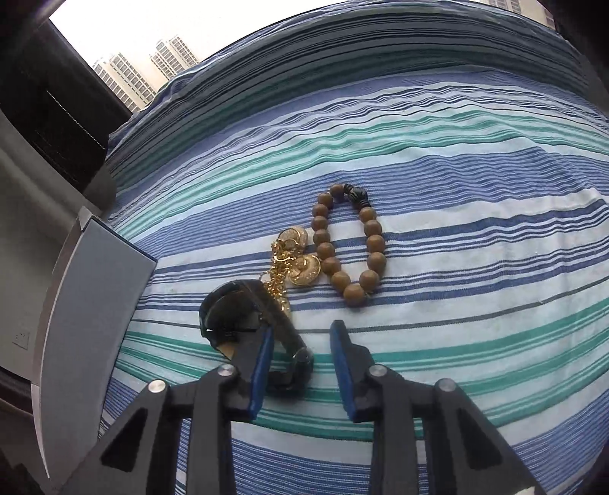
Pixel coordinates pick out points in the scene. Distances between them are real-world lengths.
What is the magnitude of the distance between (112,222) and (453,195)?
0.650 meters

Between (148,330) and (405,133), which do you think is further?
(148,330)

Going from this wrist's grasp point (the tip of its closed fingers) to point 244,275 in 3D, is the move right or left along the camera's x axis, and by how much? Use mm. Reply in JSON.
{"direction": "left", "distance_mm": 43}

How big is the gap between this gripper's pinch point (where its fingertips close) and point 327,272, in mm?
35

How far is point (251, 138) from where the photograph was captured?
10.95 inches

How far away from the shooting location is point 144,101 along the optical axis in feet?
6.044

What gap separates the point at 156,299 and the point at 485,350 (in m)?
0.273

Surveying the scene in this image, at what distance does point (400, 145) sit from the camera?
0.168 m

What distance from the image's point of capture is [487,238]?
0.355ft

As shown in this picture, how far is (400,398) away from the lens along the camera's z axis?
0.061 meters

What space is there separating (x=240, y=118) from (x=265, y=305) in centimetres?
35.4

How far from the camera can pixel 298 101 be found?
28.2cm

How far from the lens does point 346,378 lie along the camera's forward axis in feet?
0.255

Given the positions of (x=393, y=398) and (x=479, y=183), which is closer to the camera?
(x=393, y=398)

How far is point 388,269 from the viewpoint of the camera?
5.06 inches

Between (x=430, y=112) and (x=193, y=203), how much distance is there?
28.7cm

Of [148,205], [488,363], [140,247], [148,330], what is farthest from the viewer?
[148,205]

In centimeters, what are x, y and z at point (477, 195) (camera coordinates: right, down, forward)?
(12.0, -4.5, 12.1)

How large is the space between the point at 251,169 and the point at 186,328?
0.173m

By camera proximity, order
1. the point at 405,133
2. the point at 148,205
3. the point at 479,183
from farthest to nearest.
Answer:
the point at 148,205 > the point at 405,133 > the point at 479,183

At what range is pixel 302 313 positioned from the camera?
0.139m

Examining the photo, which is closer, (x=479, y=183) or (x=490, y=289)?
(x=490, y=289)

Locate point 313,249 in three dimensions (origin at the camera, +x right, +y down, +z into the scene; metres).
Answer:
(0.008, -0.009, 0.155)

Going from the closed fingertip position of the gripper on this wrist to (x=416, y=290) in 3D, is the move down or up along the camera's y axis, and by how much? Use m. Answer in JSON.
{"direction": "up", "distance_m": 0.021}

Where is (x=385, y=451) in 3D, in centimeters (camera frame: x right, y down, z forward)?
(2.2, 4.9, 4.3)

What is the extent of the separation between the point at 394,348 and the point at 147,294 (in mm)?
246

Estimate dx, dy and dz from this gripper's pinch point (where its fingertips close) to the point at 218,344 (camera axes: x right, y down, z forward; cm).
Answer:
(-5.2, 1.4, 0.2)
